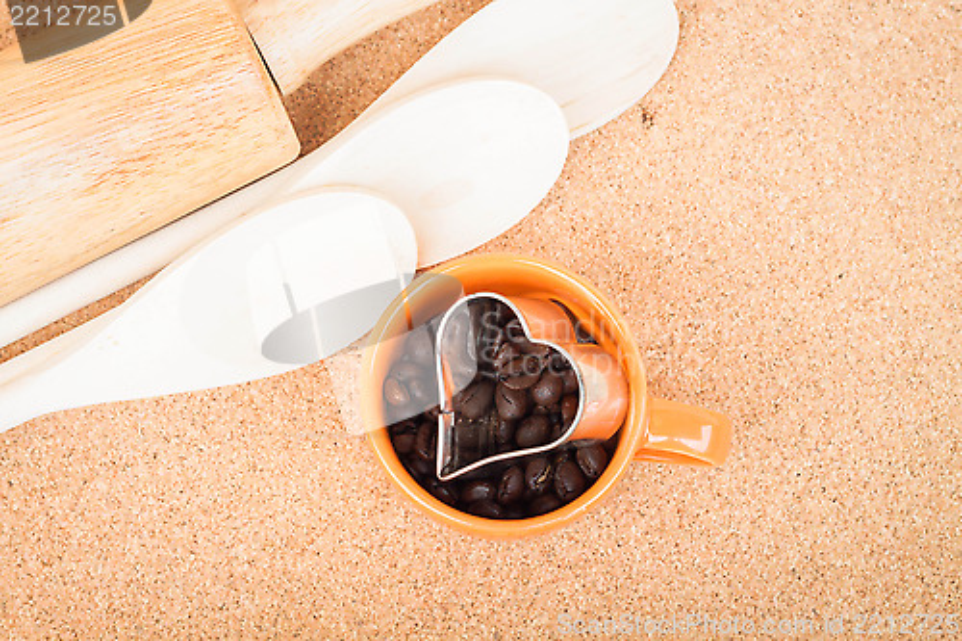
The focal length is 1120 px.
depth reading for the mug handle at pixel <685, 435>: 34.4 cm
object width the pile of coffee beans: 7.2 cm
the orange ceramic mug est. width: 8.5 cm
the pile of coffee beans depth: 34.7 cm
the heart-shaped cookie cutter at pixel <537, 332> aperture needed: 5.8 cm
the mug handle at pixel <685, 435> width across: 2.5 cm
